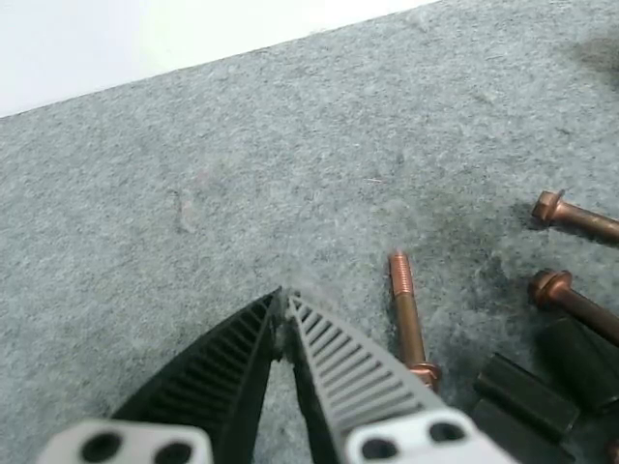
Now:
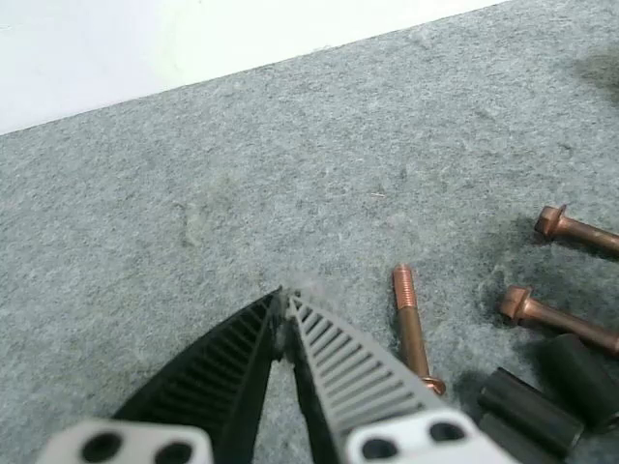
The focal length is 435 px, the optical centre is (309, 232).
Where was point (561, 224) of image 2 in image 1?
[559, 210]
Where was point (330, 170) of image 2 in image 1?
[326, 156]
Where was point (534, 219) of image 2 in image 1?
[532, 205]
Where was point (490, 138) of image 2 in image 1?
[489, 123]
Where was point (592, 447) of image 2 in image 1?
[587, 432]
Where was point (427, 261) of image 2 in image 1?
[423, 247]
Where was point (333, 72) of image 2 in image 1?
[329, 56]
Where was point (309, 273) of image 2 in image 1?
[305, 259]
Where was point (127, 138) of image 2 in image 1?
[119, 123]
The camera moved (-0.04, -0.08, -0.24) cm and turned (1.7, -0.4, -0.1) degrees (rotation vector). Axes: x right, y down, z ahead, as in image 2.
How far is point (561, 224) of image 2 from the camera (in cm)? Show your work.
Match in image 1: (559, 210)
Lens distortion: small
Without the rotation = (559, 210) rotated by (-1.7, 0.4, 0.1) degrees = (563, 223)
Disparity in x = 563 - 561 = 2 px, too small to triangulate
Estimated depth: about 21.6 cm
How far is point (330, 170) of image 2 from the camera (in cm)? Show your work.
Match in image 1: (326, 156)
Lens distortion: small
Without the rotation = (326, 156) rotated by (-1.7, 0.4, 0.1) degrees = (329, 169)
Disparity in x = 329 - 330 = -1 px, too small to triangulate
Estimated depth: about 29.9 cm
